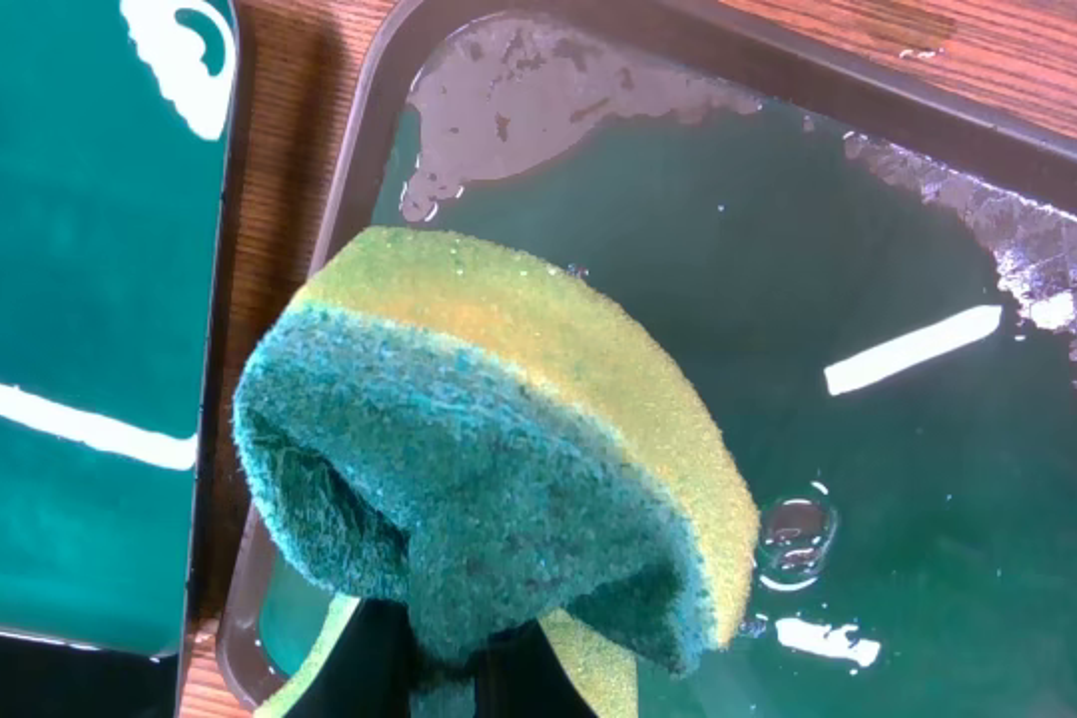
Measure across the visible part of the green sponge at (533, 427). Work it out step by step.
Real span ≈ 4.6 cm
Edges: (412, 623), (611, 304)
Span in the image = √((611 − 412)² + (623 − 304)²) = 376 px
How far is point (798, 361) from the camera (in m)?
0.220
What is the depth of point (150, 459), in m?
0.235
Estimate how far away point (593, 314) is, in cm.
8.0
